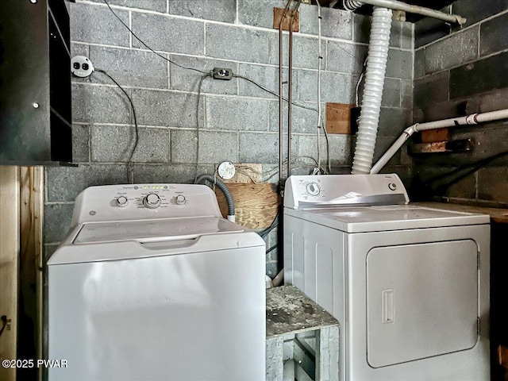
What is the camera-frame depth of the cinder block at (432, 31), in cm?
214.1
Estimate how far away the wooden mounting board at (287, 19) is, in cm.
192.2
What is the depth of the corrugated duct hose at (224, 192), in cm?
176.5
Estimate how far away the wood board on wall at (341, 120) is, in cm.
207.4
